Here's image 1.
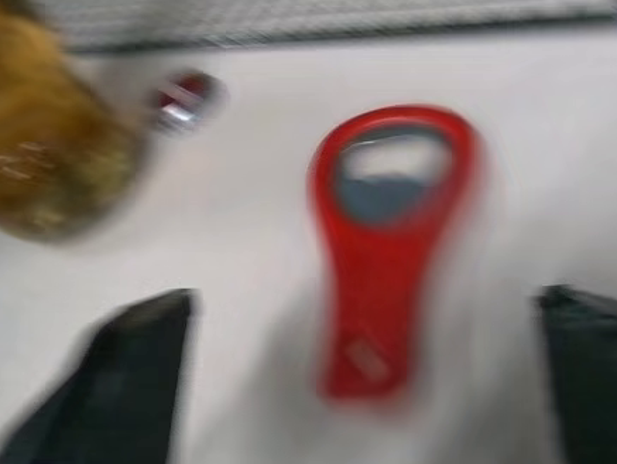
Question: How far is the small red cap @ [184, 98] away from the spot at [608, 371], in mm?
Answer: approx. 181 mm

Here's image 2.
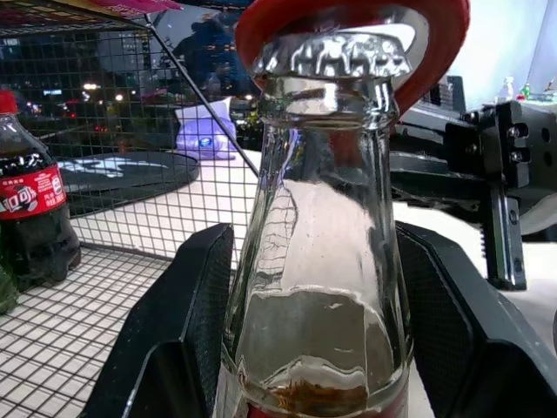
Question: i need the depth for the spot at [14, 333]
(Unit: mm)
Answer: approx. 234 mm

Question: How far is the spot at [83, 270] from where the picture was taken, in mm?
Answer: approx. 311 mm

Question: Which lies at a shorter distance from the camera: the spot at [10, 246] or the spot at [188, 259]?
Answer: the spot at [188, 259]

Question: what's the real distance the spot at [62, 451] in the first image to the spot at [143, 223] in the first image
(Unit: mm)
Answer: approx. 132 mm

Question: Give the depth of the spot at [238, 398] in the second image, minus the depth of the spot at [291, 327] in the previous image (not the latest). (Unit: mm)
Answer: -56 mm

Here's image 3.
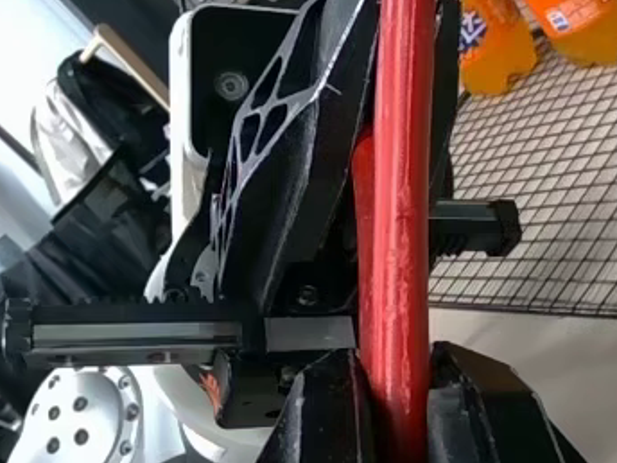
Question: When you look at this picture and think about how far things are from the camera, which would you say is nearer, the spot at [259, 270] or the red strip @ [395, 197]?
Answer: the red strip @ [395, 197]

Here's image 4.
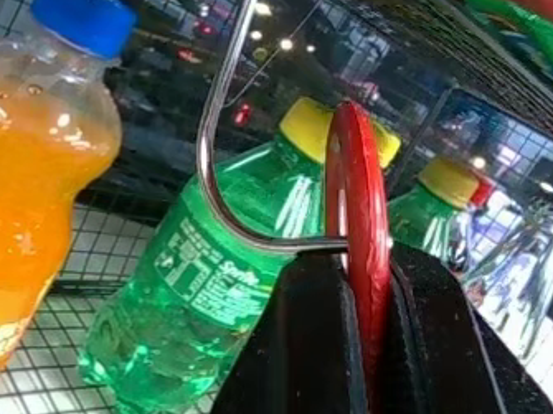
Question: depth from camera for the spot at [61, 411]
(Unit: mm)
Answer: approx. 280 mm

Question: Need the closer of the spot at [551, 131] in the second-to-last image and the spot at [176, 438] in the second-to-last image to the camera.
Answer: the spot at [176, 438] in the second-to-last image

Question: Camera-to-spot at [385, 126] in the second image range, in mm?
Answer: approx. 78 mm

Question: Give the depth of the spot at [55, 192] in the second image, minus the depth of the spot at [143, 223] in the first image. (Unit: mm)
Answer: 80 mm

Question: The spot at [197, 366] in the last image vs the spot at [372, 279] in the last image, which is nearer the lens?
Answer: the spot at [372, 279] in the last image

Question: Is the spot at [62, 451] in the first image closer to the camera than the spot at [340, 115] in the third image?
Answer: yes

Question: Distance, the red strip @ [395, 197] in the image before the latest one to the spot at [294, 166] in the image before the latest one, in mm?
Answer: approx. 30 mm

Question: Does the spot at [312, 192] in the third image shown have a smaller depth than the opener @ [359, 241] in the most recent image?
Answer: no

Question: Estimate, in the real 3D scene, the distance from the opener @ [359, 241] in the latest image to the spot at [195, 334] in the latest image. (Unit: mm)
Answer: approx. 203 mm

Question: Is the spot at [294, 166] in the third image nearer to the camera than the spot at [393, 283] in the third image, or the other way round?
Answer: the spot at [393, 283] in the third image

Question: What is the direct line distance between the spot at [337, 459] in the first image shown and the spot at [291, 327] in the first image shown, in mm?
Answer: approx. 34 mm

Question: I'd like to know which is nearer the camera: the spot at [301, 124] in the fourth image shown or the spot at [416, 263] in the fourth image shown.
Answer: the spot at [416, 263] in the fourth image shown

